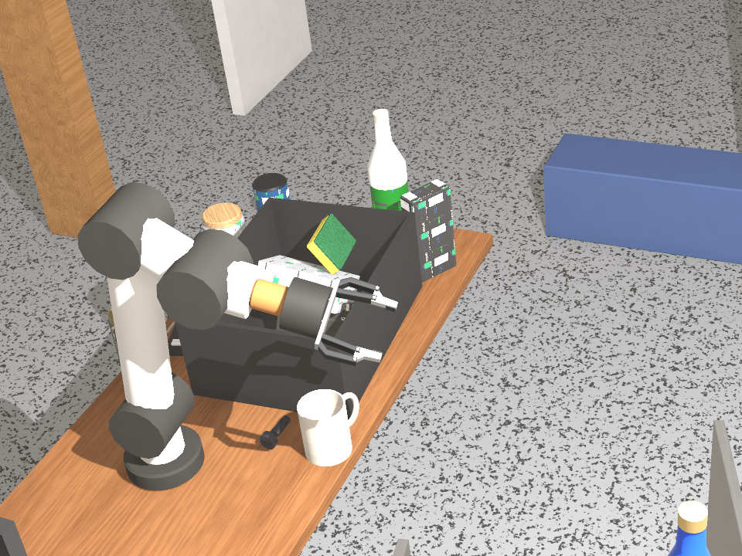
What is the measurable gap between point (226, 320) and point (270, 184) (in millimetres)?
405

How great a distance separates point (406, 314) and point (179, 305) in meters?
0.707

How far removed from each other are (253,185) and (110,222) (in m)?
0.882

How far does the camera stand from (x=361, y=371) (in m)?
2.154

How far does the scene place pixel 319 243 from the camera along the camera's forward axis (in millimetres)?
2236

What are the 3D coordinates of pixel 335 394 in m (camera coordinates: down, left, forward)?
(0.191, 0.059, 2.041)

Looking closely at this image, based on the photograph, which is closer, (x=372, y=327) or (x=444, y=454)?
(x=372, y=327)

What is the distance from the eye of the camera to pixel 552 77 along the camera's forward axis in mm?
4477

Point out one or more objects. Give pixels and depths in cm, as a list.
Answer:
- sponge (331, 244): 226.7 cm
- mug (326, 425): 198.9 cm

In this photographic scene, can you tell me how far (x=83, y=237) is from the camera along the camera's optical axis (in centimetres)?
176.3

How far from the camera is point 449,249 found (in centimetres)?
243.8

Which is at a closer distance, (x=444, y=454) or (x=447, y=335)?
(x=444, y=454)

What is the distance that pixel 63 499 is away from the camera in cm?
204.1

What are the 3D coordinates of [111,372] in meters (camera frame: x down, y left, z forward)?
(0.253, 0.693, 3.336)

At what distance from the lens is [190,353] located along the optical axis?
216.6cm

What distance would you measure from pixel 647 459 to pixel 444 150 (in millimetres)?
1575

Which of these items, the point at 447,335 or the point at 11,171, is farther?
the point at 11,171

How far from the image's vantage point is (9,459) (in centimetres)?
309.1
